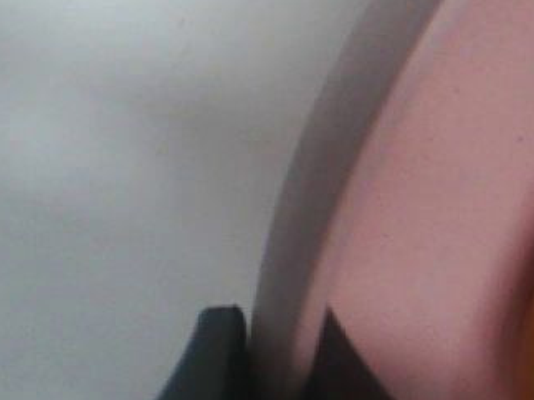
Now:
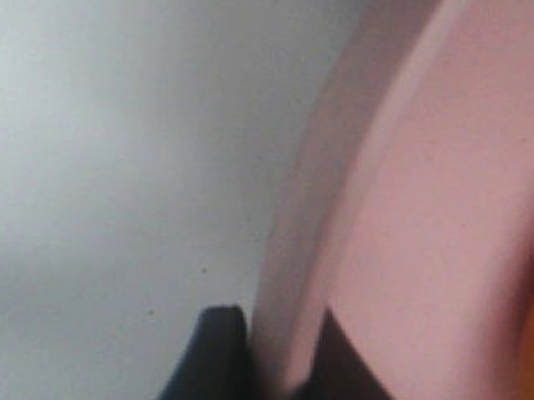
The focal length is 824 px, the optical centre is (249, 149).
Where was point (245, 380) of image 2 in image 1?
on the gripper
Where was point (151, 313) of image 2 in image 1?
out of view
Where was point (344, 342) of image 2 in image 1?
on the gripper
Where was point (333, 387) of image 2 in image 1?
on the gripper
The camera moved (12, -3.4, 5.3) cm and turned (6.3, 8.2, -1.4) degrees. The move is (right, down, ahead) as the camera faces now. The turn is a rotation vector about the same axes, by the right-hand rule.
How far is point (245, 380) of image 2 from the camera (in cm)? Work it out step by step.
Match in image 1: it moves with the camera, so can't triangulate
Depth by eye ≈ 10.1 cm
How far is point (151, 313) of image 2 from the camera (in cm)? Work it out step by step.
Match in image 1: out of view, so can't triangulate
Depth by eye ≈ 20.6 cm
